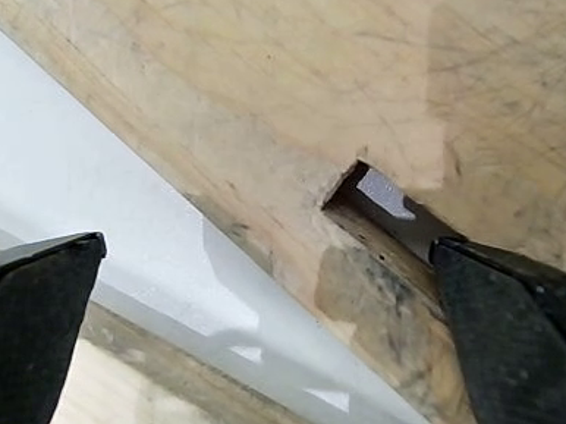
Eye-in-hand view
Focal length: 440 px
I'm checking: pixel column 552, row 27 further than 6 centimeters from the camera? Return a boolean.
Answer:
True
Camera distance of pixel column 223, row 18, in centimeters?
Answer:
10.3 centimeters or so.
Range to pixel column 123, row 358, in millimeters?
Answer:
113 millimeters, roughly.
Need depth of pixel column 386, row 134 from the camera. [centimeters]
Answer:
Somewhere near 9.4 centimeters.
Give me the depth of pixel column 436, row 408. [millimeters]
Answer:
I'd say 90 millimeters.
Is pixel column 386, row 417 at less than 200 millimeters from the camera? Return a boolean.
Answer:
True
